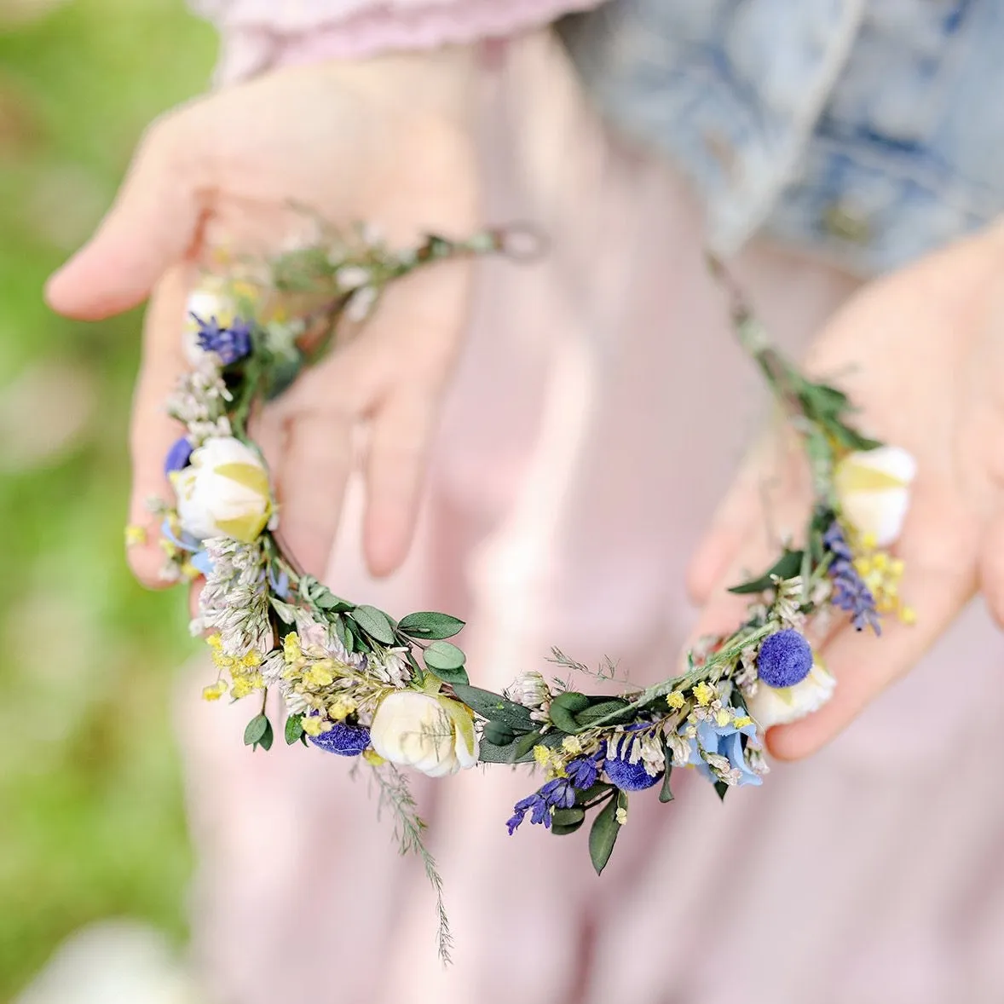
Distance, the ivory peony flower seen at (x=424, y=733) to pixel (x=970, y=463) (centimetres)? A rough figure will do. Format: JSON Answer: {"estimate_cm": 17}
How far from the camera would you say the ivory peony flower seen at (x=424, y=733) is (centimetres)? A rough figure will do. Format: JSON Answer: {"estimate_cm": 32}
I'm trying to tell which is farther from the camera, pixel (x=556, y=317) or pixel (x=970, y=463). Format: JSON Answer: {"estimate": "pixel (x=556, y=317)"}
